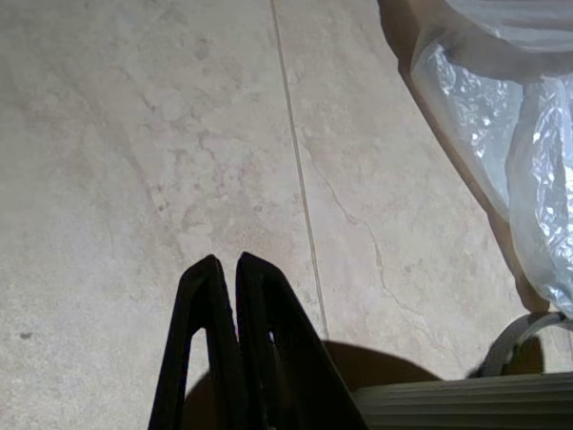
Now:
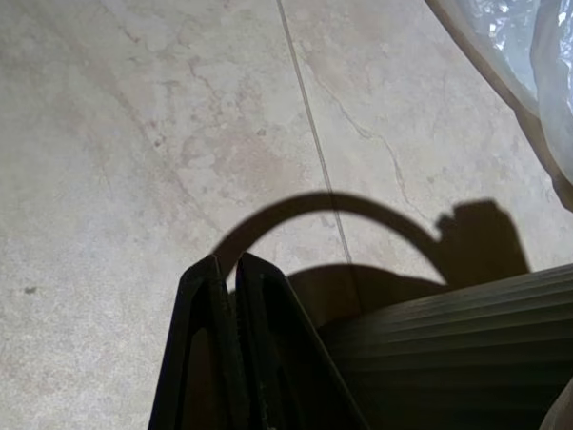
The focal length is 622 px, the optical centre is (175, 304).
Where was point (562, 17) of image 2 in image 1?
[536, 137]
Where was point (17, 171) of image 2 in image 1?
[27, 219]
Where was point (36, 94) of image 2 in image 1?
[53, 149]
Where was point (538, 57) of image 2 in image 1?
[512, 169]
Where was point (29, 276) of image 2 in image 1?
[27, 321]
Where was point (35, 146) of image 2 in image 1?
[47, 197]
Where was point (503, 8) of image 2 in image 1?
[485, 121]
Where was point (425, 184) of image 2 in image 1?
[403, 272]
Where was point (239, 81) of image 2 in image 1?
[242, 158]
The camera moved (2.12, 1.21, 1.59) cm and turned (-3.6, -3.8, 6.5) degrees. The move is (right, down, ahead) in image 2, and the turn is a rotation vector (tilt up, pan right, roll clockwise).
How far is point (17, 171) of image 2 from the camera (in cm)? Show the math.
Match in image 1: (27, 219)
Lens distortion: small
Without the rotation = (27, 219) rotated by (3.6, 3.8, -6.5) degrees = (58, 195)
Parallax in x = 58 - 17 = 41 px
Pixels from centre = 58 - 175 = -117 px
Depth = (focal length · move right - pixels from centre · move ahead) / parallax = (622 · 2.12 - (-117) · 1.59) / 41 = (1318.64 - (-186.03)) / 41 = 1504.67 / 41 = 36.7 cm
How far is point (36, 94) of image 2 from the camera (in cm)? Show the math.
Match in image 1: (53, 149)
Lens distortion: small
Without the rotation = (53, 149) rotated by (3.6, 3.8, -6.5) degrees = (75, 122)
Parallax in x = 75 - 36 = 39 px
Pixels from centre = 75 - 175 = -100 px
Depth = (focal length · move right - pixels from centre · move ahead) / parallax = (622 · 2.12 - (-100) · 1.59) / 39 = (1318.64 - (-159)) / 39 = 1477.64 / 39 = 37.9 cm
